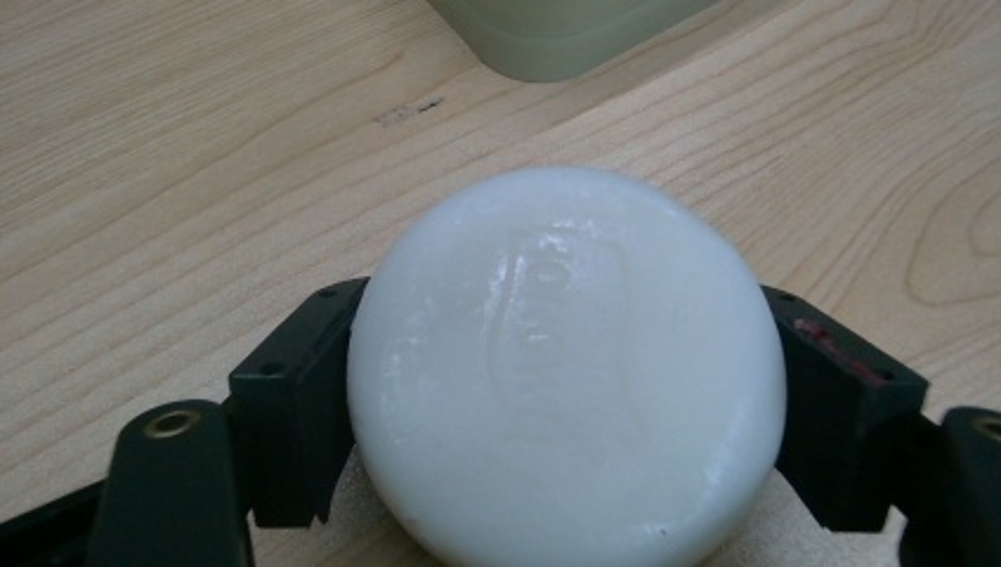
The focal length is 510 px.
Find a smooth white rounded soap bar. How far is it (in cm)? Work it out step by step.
Location: (567, 374)
Endpoints: (350, 367), (782, 367)
Size in the image = 782 − 350 = 432 px
Physical size ≈ 6.0 cm
Distance = focal length × physical size / size in the image = 510 × 6.0 / 432 = 7.1 cm
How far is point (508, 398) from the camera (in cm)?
6.6
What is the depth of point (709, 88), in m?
0.139
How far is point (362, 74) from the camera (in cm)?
14.2
